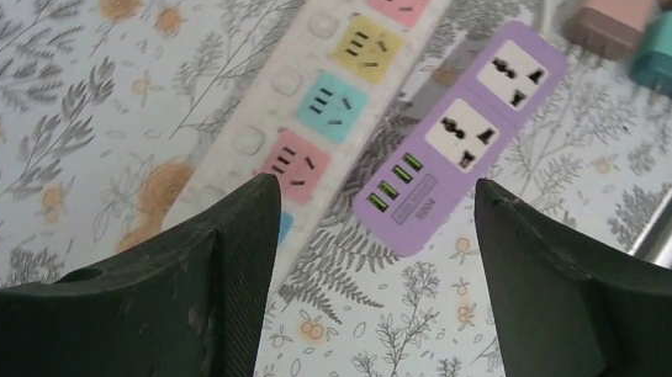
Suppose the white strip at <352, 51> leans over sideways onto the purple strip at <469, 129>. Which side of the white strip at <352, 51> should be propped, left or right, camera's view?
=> right
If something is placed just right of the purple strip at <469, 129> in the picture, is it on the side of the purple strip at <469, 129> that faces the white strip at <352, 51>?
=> no
